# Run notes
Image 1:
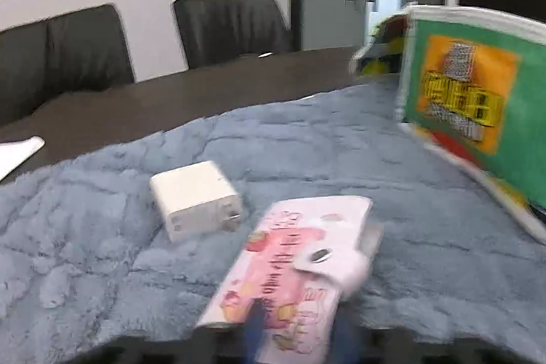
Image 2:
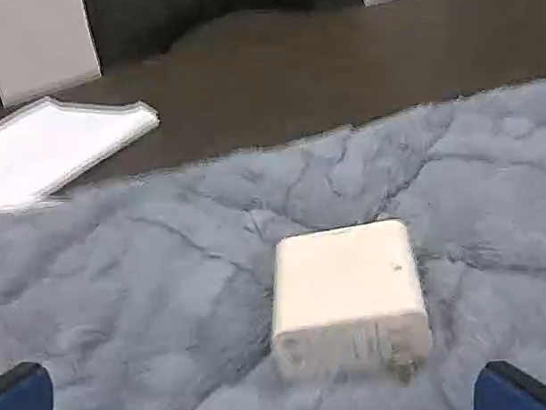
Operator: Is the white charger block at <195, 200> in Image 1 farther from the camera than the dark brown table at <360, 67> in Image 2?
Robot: no
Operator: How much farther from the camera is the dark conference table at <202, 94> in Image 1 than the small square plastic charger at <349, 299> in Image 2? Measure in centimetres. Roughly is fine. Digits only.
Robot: 33
